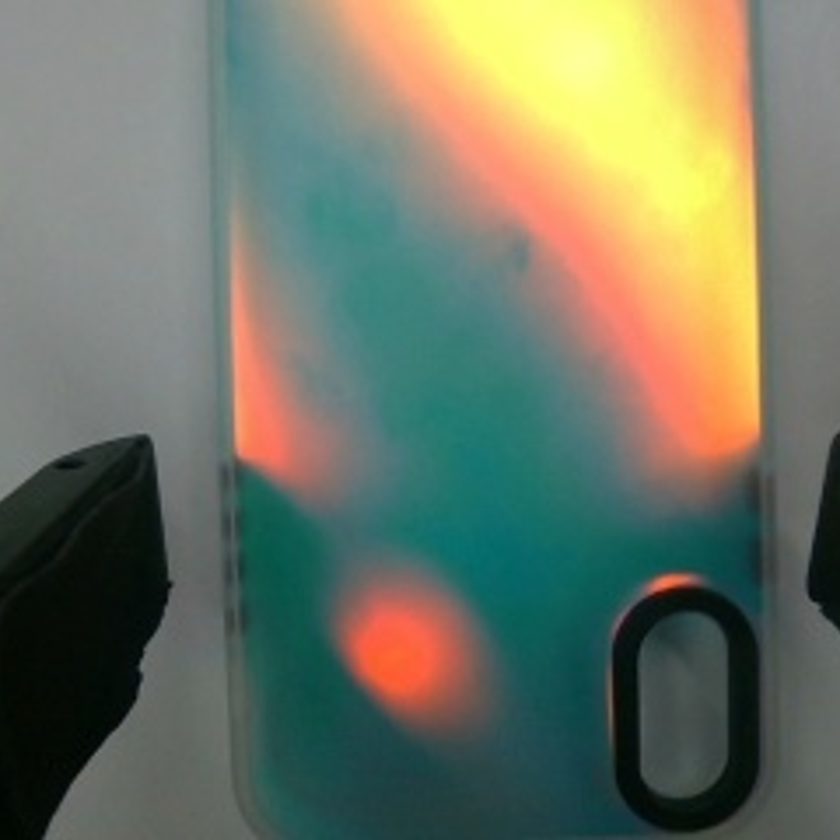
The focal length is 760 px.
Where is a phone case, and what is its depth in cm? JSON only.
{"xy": [488, 253], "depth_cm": 11.4}
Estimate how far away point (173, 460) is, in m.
0.115
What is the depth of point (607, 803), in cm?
9.9
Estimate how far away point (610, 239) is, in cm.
11.4
